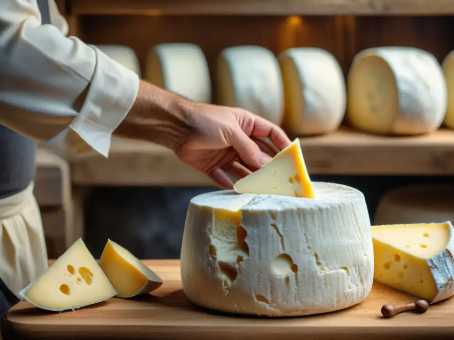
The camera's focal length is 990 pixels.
approx. length of the shirt cuff at (101,107): 0.4 feet
d(the triangular cheese wedge at (70,282), the shirt cuff at (101,107)): 0.8 feet
